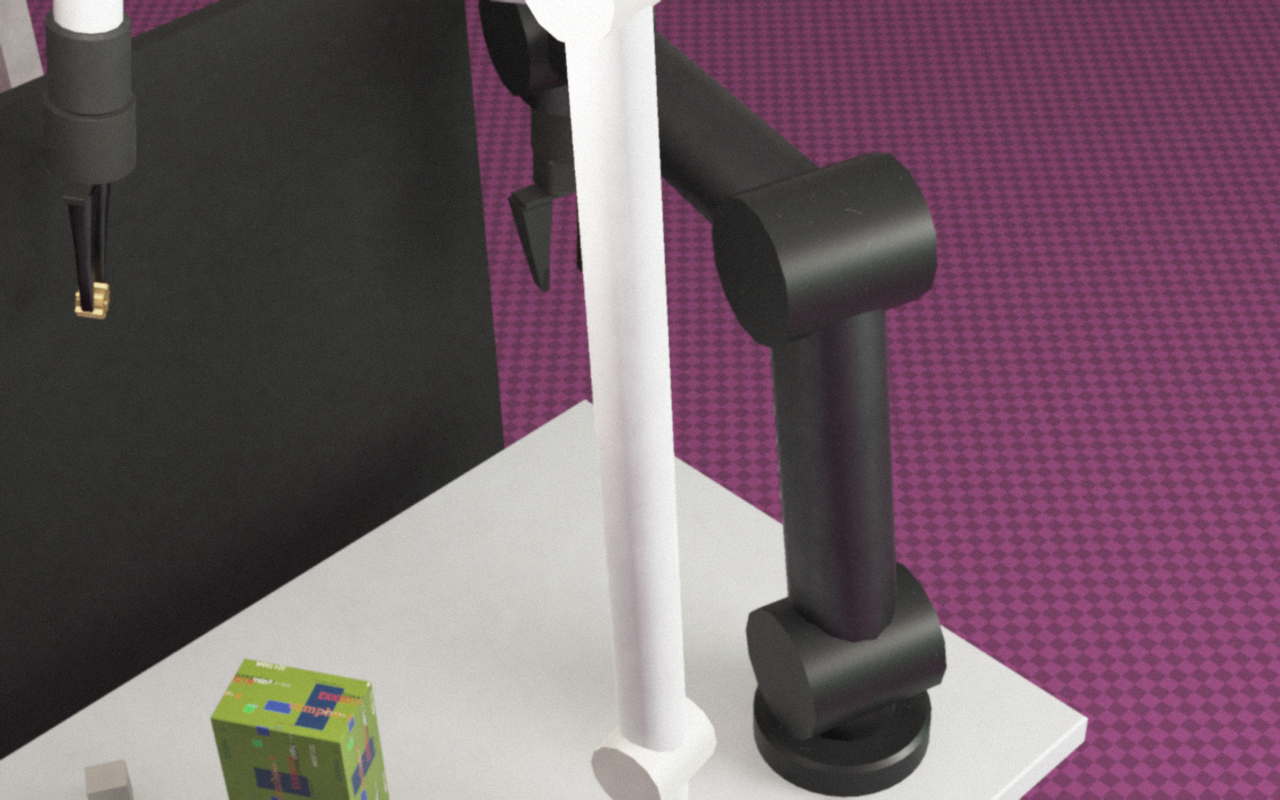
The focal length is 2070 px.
[request] Taking the spot at pixel (804, 681) as the closer one, how much farther is the spot at pixel (1245, 702)?
a. 2.6 m b. 1.2 m
[reply] b
[request] Taking the spot at pixel (577, 52) as the closer one, how much farther is the spot at pixel (793, 782)?
a. 0.5 m b. 1.3 m c. 0.7 m d. 1.0 m
[reply] a
[request] Taking the spot at pixel (792, 598) as the closer one, how much farther is the spot at pixel (429, 116)?
a. 0.3 m b. 0.5 m
[reply] a
[request] 2 m — is the spot at pixel (165, 670) closer than that to the camera?
a. No b. Yes
[reply] b
[request] How far does the camera sit from the block at (108, 781)?
a. 1.6 m b. 1.1 m c. 2.3 m
[reply] a
[request] Judging from the image, how far is the spot at pixel (1245, 702) from the block at (108, 781)?
a. 3.6 m b. 7.9 m c. 1.7 m
[reply] c
[request] Determine the distance from the spot at pixel (429, 116) to the spot at pixel (792, 598).
a. 0.9 m b. 0.6 m
[reply] b
